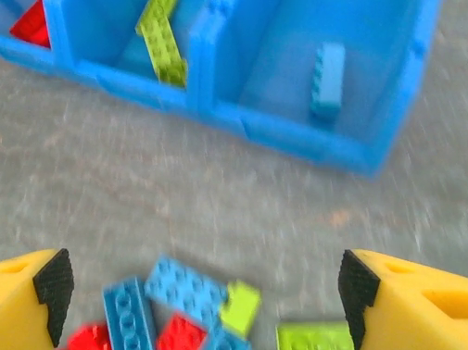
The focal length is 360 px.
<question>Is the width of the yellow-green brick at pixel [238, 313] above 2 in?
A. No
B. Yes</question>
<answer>A</answer>
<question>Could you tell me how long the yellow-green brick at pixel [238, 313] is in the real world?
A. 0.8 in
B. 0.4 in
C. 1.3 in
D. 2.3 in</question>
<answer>C</answer>
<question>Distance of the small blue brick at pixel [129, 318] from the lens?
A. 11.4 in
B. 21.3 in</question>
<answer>A</answer>
